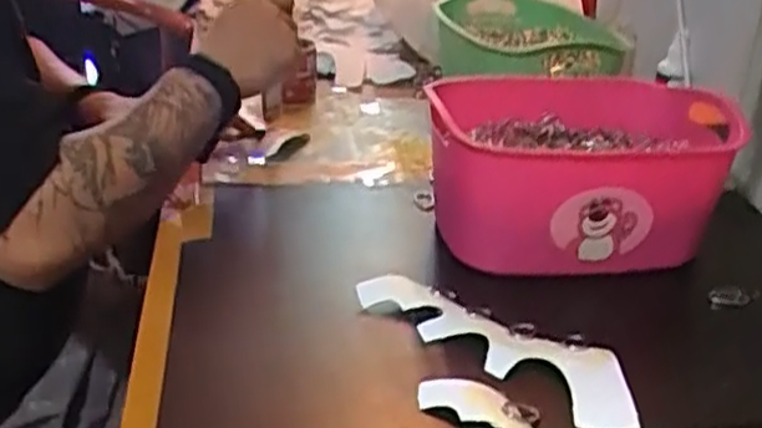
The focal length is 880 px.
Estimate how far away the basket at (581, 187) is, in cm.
78.2
